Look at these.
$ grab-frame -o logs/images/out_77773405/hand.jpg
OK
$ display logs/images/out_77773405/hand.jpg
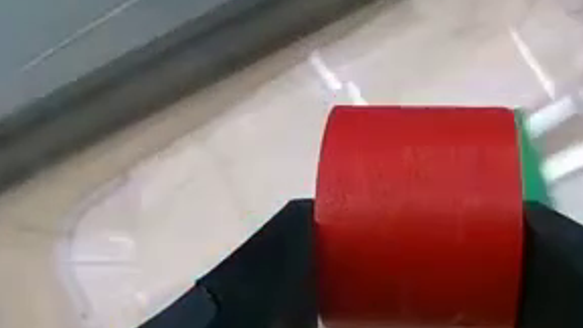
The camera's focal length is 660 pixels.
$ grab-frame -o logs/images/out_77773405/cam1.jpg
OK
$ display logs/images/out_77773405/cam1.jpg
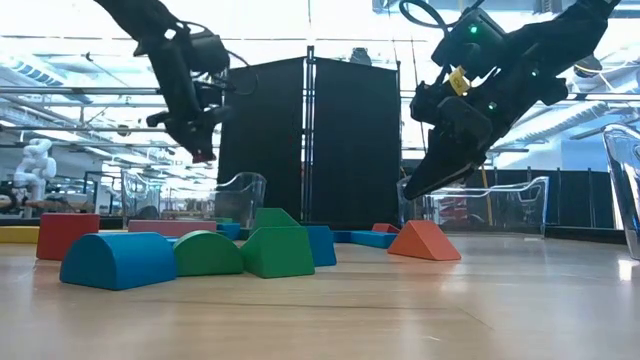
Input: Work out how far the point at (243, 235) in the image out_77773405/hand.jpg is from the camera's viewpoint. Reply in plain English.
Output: 25.4 cm from the camera.
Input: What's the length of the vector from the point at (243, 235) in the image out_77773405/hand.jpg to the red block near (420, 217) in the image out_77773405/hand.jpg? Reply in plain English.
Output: Approximately 16.7 cm.
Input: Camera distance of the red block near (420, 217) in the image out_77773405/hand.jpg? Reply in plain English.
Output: Depth: 9.3 cm.
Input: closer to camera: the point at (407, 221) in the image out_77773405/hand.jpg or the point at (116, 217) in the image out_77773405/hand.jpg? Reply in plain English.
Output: I'd say the point at (407, 221) in the image out_77773405/hand.jpg.
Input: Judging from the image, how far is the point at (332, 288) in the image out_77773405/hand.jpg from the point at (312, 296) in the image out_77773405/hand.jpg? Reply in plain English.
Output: That's roughly 0.5 cm.
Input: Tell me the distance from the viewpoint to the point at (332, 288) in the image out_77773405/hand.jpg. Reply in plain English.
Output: It's about 9.7 cm away.
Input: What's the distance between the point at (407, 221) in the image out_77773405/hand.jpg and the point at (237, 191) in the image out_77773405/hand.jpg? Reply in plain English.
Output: roughly 16.9 cm
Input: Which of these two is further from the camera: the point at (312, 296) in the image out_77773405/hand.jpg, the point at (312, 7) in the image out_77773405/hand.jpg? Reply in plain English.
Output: The point at (312, 7) in the image out_77773405/hand.jpg is deeper.
